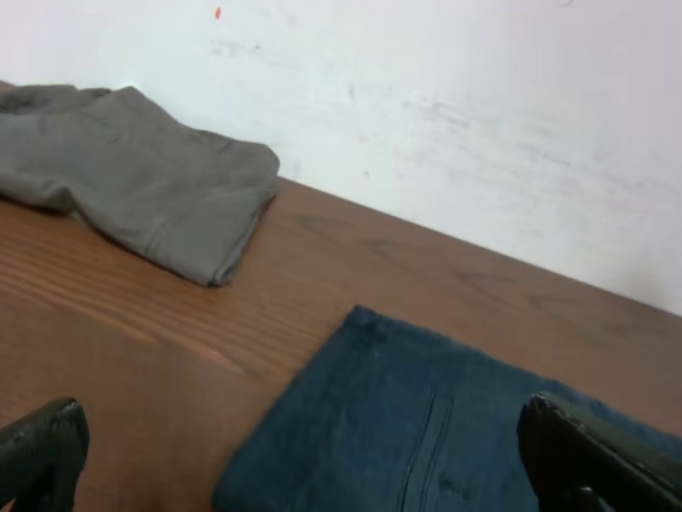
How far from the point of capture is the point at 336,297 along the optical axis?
427 mm

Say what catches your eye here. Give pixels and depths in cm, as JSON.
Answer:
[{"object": "navy cloth", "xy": [458, 425], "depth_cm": 33.9}, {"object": "grey garment", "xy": [117, 169], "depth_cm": 41.2}]

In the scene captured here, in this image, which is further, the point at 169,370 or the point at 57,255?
the point at 57,255

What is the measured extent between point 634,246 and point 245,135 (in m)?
0.524

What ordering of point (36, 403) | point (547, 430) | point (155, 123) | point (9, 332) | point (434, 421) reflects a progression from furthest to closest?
point (155, 123) > point (434, 421) > point (9, 332) > point (36, 403) > point (547, 430)

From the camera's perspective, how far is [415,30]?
0.511 meters

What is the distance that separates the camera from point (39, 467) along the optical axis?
74mm

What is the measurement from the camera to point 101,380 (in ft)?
0.881

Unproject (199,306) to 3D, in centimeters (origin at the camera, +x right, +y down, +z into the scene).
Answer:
(-11.1, 4.0, 35.4)

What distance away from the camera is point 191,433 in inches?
10.32

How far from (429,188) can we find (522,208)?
12.1 centimetres

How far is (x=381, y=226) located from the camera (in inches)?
23.12

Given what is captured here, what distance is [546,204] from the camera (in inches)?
23.78

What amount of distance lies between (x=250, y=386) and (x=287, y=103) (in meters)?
0.373

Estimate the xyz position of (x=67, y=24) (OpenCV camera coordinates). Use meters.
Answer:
(-0.330, -0.279, 0.528)

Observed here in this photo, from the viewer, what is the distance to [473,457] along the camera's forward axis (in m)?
0.318

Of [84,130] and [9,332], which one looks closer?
[9,332]

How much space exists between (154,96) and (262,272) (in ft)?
1.012
